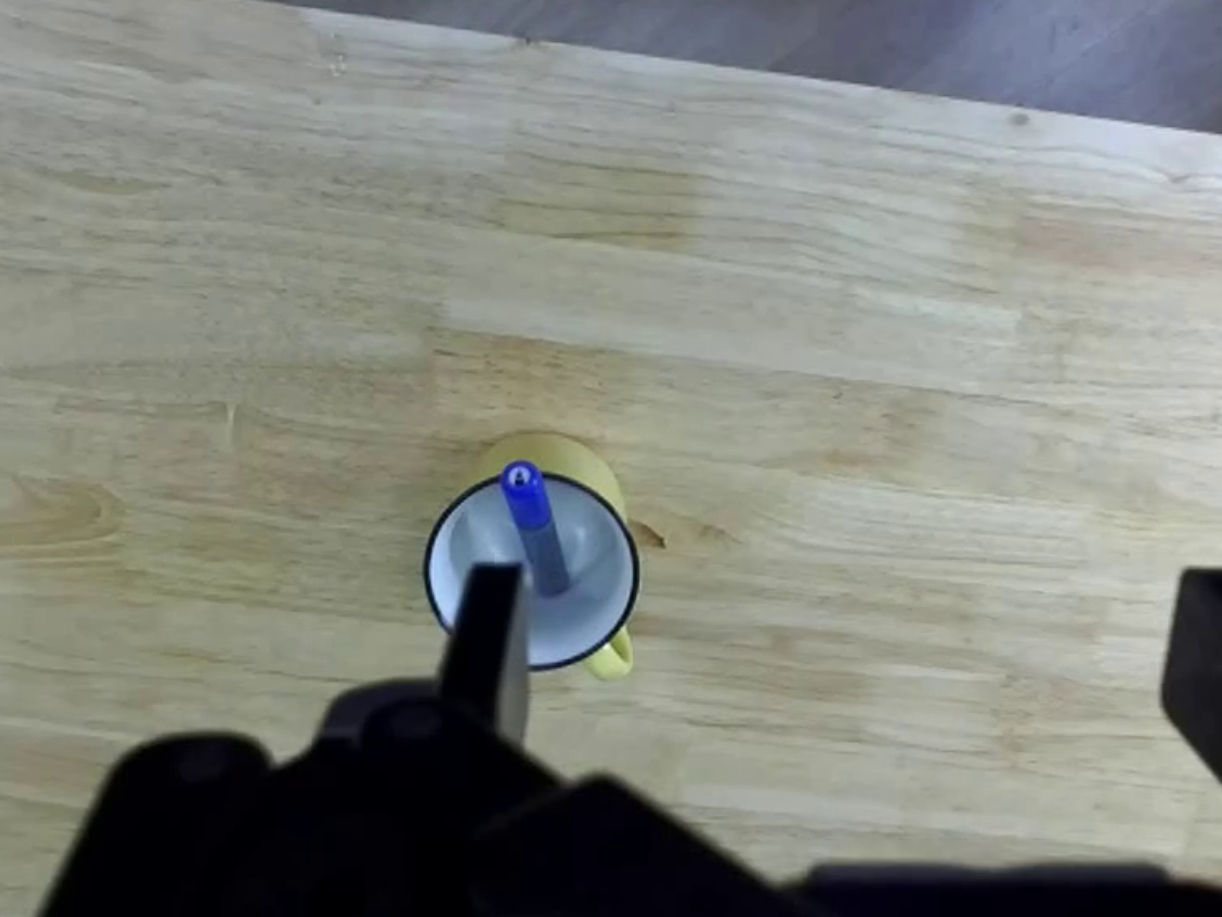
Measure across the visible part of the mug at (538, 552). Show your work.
Real size ≈ 9.5 cm
Opposite edges: (427, 542), (640, 563)
Size in pixels = √((640 - 427)² + (563 - 542)²) = 214 px
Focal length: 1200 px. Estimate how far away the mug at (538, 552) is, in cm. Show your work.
Depth = focal length × real size / size in pixels = 1200 × 9.5 / 214 = 53.3 cm
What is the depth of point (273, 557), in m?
0.619
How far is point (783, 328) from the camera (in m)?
0.589
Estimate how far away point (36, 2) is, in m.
0.532
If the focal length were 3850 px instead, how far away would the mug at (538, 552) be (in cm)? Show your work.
Depth = focal length × real size / size in pixels = 3850 × 9.5 / 214 = 170.9 cm
